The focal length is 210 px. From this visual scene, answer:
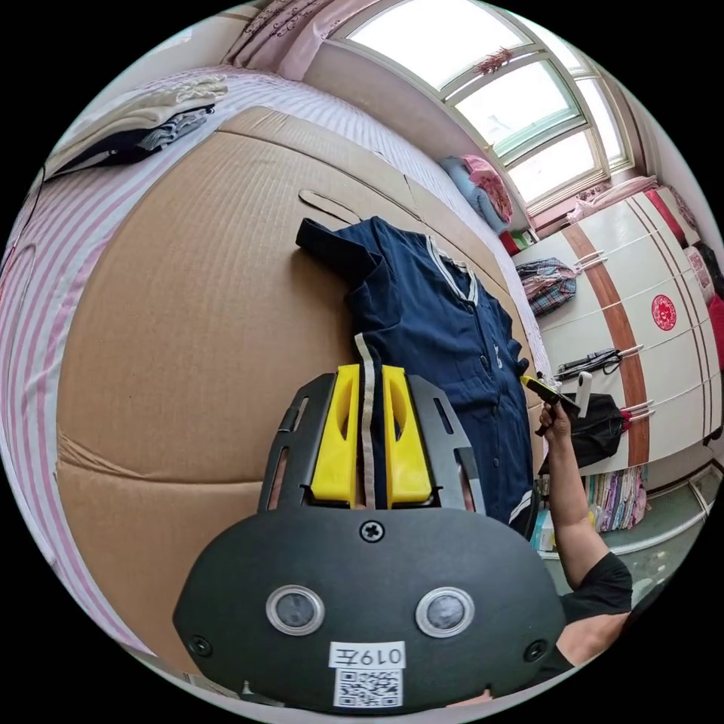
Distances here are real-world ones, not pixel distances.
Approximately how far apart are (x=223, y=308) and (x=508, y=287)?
1.142 metres

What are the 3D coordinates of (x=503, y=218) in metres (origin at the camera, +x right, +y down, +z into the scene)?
(1.111, -1.197, 1.246)

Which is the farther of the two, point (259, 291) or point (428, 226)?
point (428, 226)

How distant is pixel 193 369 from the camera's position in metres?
0.121

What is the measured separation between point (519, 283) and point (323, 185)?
1549 mm

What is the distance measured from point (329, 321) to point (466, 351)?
0.253m

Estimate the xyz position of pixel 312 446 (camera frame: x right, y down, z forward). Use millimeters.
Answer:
(-20, 30, 75)

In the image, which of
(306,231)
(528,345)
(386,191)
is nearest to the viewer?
(306,231)

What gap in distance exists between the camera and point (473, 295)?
0.454 meters

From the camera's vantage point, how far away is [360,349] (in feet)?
0.653

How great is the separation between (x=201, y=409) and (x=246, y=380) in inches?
1.55

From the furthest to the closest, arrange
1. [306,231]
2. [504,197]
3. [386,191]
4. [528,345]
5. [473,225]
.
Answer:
1. [504,197]
2. [473,225]
3. [528,345]
4. [386,191]
5. [306,231]

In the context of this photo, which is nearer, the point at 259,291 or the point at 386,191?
the point at 259,291

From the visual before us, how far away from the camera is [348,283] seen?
9.14 inches

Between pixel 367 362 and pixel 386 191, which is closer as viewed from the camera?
pixel 367 362

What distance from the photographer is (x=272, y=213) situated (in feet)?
0.633

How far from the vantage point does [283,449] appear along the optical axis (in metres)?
0.075

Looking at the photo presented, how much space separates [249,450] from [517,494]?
0.561 meters

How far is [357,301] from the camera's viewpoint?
203mm

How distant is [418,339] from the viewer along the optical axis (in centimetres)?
27.0

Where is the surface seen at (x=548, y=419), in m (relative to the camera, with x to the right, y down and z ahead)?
(0.510, 0.148, 0.450)

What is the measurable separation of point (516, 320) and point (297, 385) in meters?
0.932

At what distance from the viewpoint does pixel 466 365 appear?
0.332 meters
